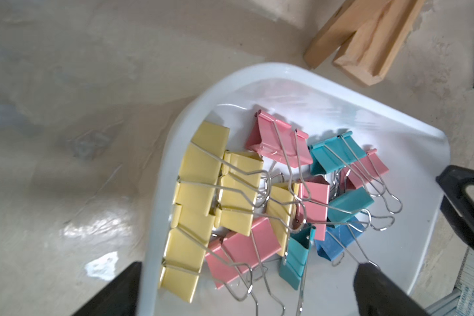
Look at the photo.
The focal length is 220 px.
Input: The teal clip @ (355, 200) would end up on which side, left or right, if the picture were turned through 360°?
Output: right
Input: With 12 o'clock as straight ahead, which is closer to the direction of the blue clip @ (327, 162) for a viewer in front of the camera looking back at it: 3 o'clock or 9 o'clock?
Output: 9 o'clock
